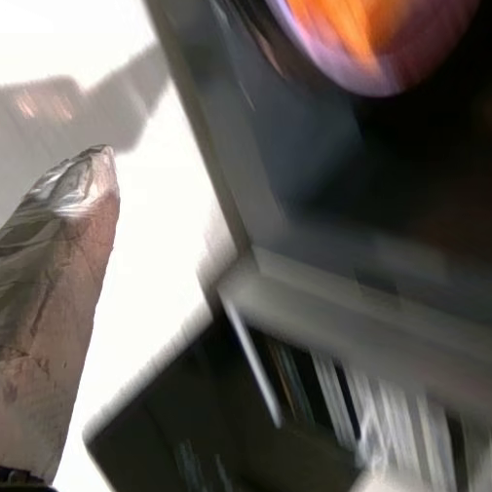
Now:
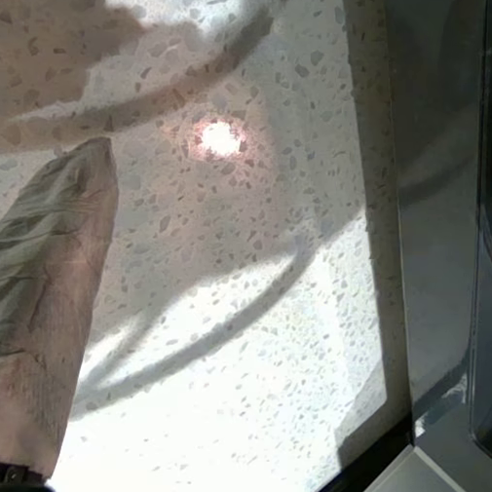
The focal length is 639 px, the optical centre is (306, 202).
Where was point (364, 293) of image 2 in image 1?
[193, 141]
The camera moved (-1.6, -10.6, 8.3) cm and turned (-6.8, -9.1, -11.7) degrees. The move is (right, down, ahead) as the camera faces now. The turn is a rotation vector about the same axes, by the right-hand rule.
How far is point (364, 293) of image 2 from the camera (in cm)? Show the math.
Same point in image 1: (193, 141)
Lens distortion: small
With the camera's turn undone = (193, 141) rotated by (6.8, 9.1, 11.7) degrees = (316, 53)
Parallax in y = 53 - 293 = -240 px
Pixels from centre = 53 - 202 = -149 px
Depth = (focal length * move down - pixels from centre * move ahead) / parallax = (639 * (-10.6) - (-149) * 8.3) / (-240) = (-6773.4 - (-1236.7)) / (-240) = -5536.7 / (-240) = 23.1 cm
